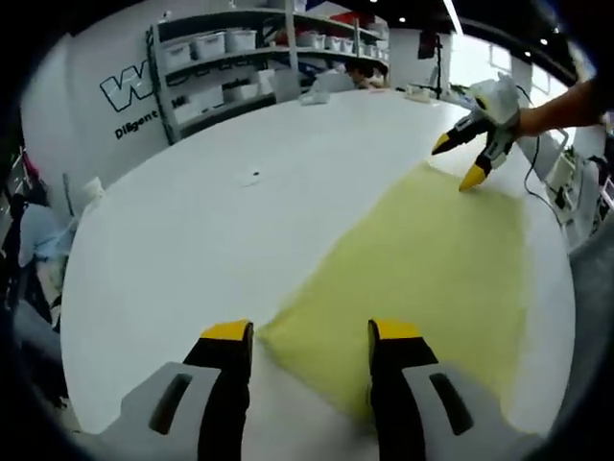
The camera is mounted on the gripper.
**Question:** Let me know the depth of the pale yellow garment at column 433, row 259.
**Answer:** Estimated at 17.3 centimeters.

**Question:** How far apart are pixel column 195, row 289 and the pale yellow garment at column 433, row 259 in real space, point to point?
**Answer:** It comes to 23.7 centimeters.

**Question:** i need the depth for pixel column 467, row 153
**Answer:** Depth: 38.1 centimeters.

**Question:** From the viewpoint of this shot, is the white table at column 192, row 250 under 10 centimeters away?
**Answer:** nope

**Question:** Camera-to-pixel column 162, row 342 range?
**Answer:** I'd estimate 13.0 centimeters.

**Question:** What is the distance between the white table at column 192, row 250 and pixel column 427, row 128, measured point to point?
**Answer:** 68.5 centimeters or so.

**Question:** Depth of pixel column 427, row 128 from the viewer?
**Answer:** About 51.2 centimeters.

